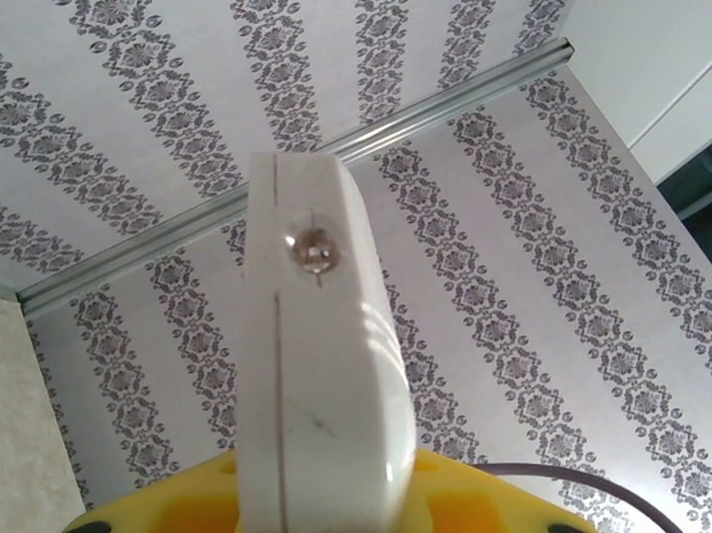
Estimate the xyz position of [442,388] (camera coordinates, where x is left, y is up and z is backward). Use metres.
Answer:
(-0.123, -0.176, -0.758)

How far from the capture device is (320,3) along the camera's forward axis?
1.839 feet

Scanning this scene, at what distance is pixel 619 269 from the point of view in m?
0.797

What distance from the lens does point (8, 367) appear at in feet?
2.072

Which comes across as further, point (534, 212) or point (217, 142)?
point (534, 212)

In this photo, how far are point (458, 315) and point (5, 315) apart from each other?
636mm

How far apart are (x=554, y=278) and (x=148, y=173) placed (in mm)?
596

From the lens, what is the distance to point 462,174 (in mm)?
840

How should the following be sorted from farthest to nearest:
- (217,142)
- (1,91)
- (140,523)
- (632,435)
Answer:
(632,435) → (217,142) → (1,91) → (140,523)

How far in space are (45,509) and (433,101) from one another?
0.778 metres

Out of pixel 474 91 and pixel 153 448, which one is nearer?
pixel 153 448

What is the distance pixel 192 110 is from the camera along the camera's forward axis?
608mm

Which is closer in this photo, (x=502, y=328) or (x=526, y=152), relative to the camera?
(x=502, y=328)

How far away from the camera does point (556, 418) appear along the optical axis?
74.5 centimetres

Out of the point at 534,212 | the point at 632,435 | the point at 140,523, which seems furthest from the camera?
the point at 534,212

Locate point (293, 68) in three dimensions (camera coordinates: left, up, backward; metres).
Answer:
(0.076, 0.239, -0.632)

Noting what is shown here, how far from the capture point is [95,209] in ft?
2.249

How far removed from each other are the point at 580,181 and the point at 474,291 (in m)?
0.245

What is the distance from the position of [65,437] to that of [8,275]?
0.833 feet

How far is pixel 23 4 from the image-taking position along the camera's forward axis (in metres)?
0.398

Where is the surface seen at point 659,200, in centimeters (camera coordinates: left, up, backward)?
(-46.1, 10.1, -82.4)

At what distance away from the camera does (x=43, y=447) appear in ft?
2.047

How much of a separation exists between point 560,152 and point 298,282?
867mm
